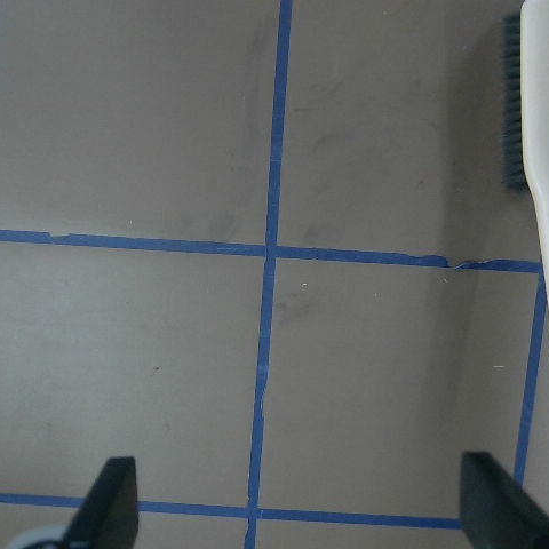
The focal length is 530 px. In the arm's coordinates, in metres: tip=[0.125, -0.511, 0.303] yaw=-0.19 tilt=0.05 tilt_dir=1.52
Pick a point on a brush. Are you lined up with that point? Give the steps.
Brush: at (540, 140)
Going straight down, the gripper lands at: (273, 324)
Gap right in the picture ≈ 0.200 m
Gap up in the picture ≈ 0.145 m
Picture right, in the arm's axes = (cos(yaw), sin(yaw)) = (cos(-0.19), sin(-0.19)) = (0.982, -0.189)
Picture up, in the arm's axes = (-sin(yaw), cos(yaw)) = (0.189, 0.982)
Move = gap right * picture right + gap up * picture up = 0.200 * (0.982, -0.189) + 0.145 * (0.189, 0.982) = (0.224, 0.105) m
Target = tip + move = (0.125, -0.511) + (0.224, 0.105) = (0.349, -0.406) m
Distance to move = sqrt(0.224^2 + 0.105^2) = 0.247 m
Lined up (within 0.02 m)? 0.247 >= 0.02, so no
